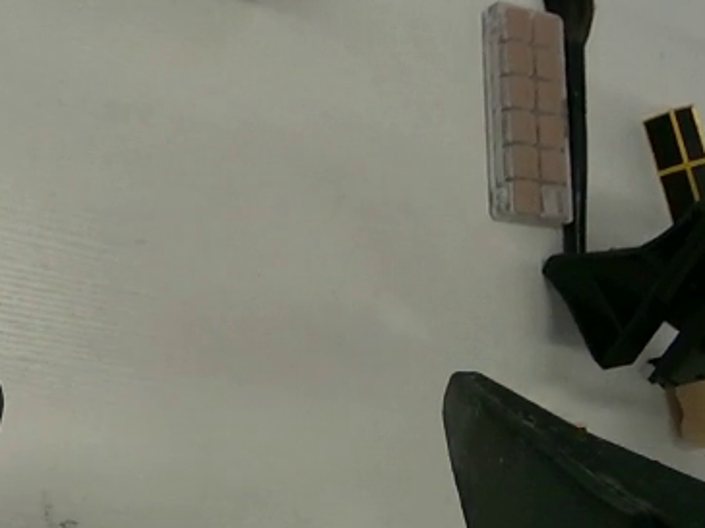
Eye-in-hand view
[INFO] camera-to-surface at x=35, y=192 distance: 32 cm.
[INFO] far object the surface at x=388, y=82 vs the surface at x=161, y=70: The surface at x=388, y=82.
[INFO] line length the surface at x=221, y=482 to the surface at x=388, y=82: 23 cm.
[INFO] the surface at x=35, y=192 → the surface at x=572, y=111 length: 32 cm.
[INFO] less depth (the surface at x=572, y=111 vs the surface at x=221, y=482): The surface at x=221, y=482.
